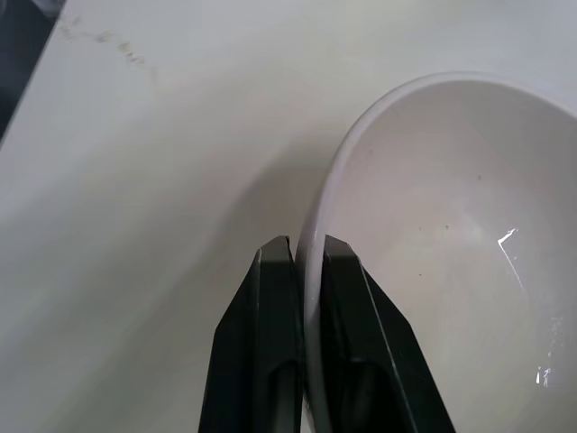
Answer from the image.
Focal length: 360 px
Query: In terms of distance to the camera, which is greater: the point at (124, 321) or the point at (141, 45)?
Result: point at (141, 45)
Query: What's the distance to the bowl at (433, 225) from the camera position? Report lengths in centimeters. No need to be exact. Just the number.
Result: 14
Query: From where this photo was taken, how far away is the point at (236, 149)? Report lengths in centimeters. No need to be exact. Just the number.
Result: 16
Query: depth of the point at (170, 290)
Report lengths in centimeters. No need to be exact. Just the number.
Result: 13
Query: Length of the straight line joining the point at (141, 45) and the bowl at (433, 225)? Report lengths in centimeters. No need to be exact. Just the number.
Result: 16
